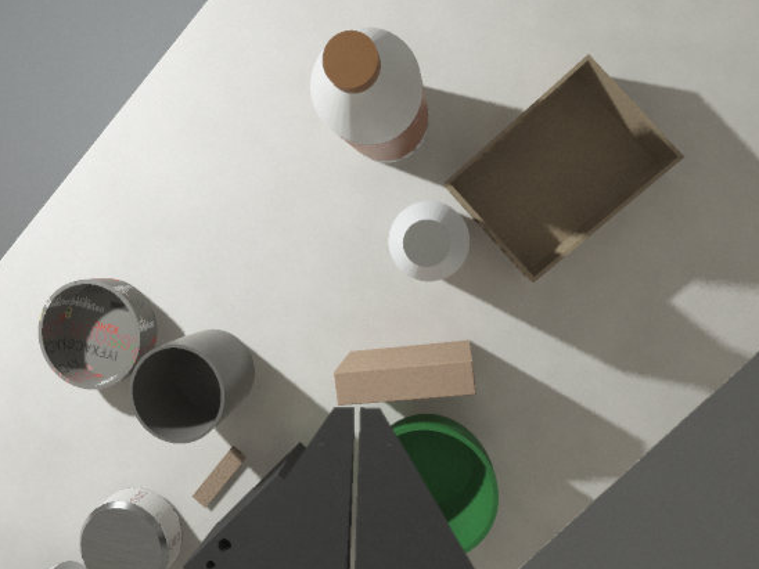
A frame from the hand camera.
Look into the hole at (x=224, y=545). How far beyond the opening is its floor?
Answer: 1.2 cm.
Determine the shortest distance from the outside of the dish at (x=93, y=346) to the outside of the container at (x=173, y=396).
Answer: 2.0 cm.
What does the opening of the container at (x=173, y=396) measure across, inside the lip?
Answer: 7.3 cm.
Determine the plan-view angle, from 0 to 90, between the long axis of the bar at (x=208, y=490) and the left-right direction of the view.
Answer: 51°.
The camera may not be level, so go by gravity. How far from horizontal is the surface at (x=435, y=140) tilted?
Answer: 0°.
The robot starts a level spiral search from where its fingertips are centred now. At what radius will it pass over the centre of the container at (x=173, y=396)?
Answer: 21.3 cm.
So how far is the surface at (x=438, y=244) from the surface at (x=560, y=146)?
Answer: 17.1 cm.
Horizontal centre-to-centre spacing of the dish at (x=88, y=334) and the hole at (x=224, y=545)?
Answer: 20.9 cm.
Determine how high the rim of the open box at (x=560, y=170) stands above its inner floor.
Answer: 4.2 cm.
